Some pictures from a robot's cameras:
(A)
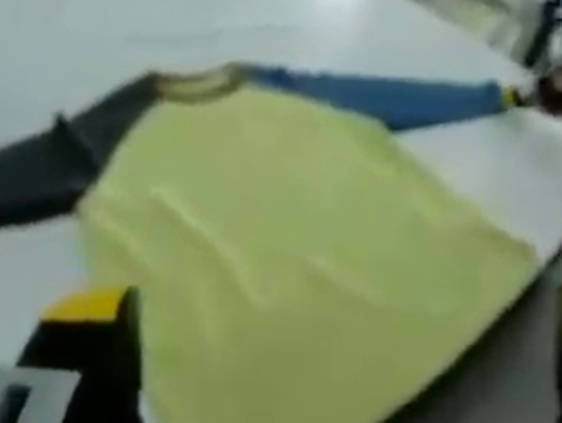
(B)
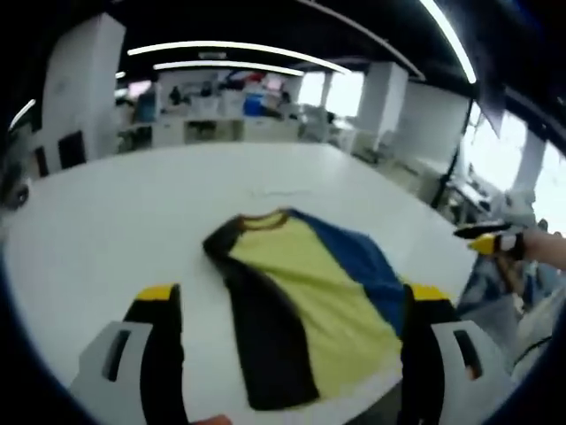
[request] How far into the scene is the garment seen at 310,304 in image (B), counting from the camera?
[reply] 28.0 centimeters
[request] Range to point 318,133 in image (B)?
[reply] 234.8 centimeters
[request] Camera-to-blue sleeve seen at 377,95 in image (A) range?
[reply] 52.6 centimeters
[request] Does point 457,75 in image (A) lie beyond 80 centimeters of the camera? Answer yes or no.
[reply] No
